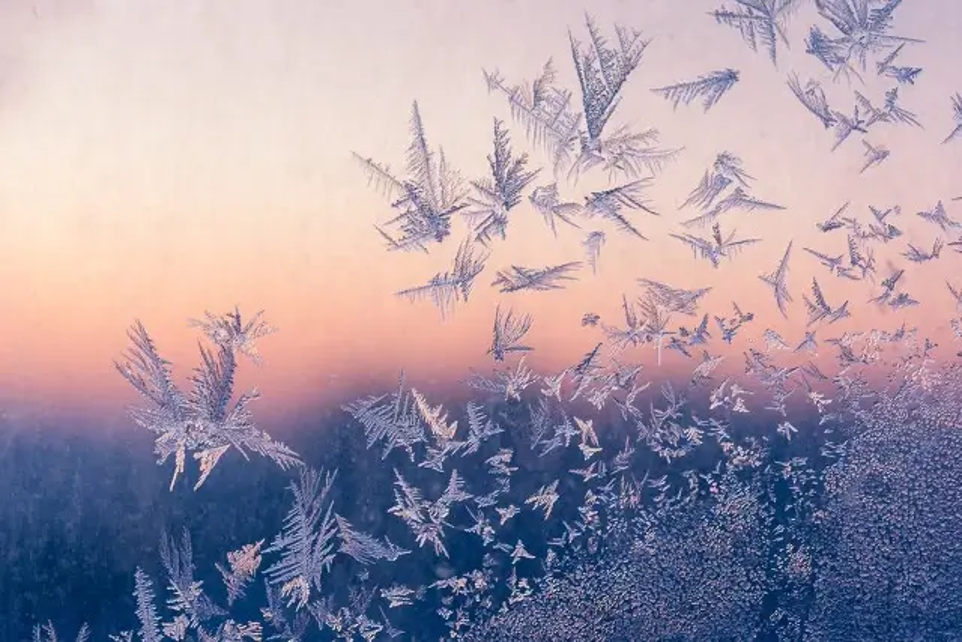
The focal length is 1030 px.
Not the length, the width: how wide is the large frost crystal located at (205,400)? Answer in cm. 3.0 centimeters.
